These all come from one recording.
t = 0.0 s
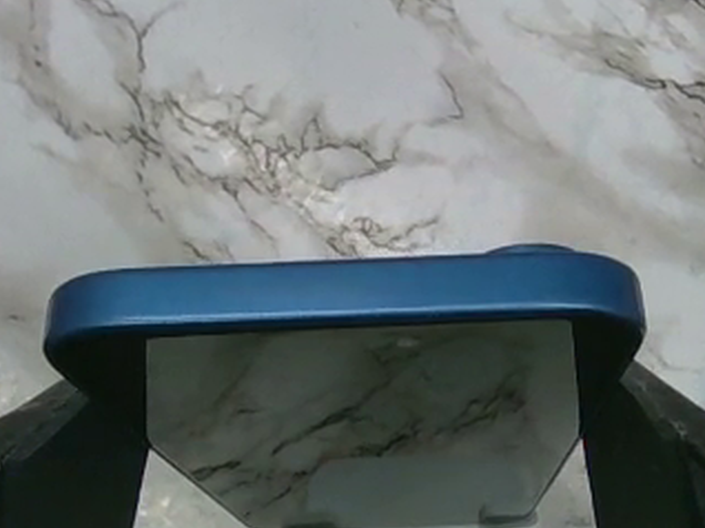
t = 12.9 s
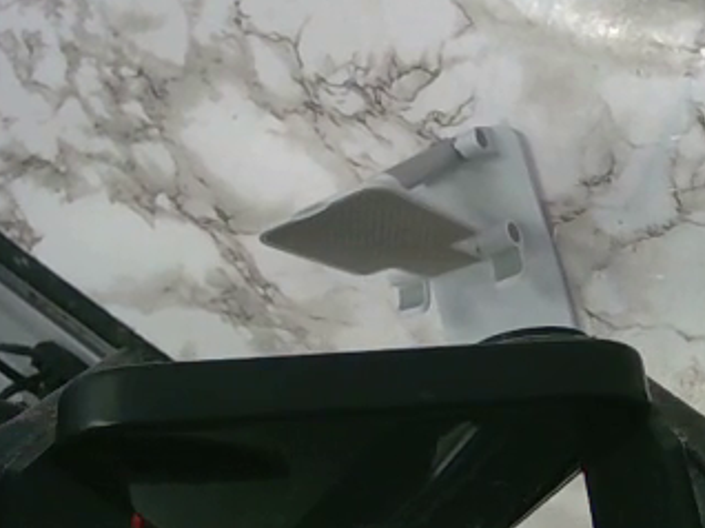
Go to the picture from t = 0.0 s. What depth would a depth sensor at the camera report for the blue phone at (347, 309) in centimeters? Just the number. 10.0
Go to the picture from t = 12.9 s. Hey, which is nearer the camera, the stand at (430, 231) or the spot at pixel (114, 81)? stand at (430, 231)
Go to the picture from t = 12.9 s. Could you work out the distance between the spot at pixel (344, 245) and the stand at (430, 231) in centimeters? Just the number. 3.4
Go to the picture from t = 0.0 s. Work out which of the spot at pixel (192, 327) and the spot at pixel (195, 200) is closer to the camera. spot at pixel (192, 327)
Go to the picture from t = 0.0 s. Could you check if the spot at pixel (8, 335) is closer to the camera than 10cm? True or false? false
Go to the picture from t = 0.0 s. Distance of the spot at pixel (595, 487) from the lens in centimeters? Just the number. 13.4
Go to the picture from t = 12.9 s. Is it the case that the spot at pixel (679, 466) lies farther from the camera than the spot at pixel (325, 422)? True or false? false
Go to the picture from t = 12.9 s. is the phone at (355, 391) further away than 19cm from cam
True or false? false
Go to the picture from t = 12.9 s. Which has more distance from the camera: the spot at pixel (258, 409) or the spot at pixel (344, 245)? spot at pixel (344, 245)
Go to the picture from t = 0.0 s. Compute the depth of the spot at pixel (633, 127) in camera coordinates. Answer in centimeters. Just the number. 27.4
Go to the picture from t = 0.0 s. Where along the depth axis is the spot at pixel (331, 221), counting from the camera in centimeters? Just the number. 27.8
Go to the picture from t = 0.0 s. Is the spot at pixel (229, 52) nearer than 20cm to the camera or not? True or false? false
